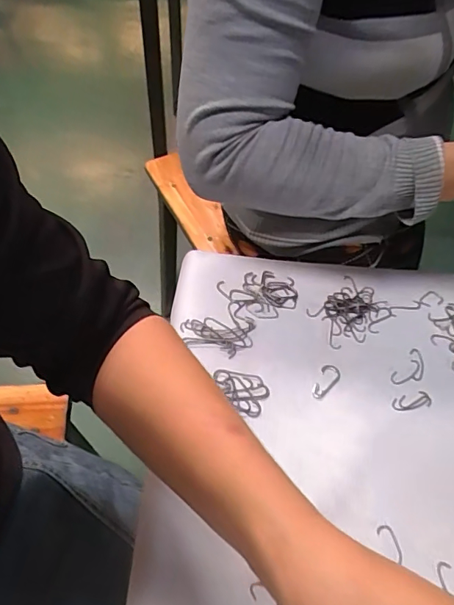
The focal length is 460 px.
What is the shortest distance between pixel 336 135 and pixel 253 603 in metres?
0.36

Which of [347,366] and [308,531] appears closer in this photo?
[308,531]

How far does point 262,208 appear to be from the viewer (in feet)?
1.38

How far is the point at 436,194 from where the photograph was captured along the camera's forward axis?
0.36m

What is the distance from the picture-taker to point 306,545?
177 mm

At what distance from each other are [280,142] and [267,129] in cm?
1.9

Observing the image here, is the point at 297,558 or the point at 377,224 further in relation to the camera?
the point at 377,224

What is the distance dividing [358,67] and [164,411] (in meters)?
0.38

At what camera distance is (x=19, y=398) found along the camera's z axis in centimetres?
56.3

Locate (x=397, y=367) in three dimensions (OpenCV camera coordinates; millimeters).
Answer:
(163, 62, 439)

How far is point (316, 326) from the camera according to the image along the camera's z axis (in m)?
0.46

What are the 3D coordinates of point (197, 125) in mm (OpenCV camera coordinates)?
(-24, -146, 378)

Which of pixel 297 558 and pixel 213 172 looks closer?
pixel 297 558

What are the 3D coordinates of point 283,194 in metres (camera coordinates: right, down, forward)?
(0.047, -0.092, 0.389)

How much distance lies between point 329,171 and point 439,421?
0.793 ft

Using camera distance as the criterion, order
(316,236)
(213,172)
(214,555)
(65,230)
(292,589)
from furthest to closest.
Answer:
(316,236)
(213,172)
(214,555)
(65,230)
(292,589)

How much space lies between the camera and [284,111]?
0.38 meters

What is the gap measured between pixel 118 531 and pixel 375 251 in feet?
1.63

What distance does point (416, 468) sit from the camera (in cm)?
38.8

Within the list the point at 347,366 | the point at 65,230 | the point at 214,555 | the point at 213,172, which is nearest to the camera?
the point at 65,230

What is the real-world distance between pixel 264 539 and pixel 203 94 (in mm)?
319

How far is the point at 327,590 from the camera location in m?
0.16

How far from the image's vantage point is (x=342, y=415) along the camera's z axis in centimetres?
40.6
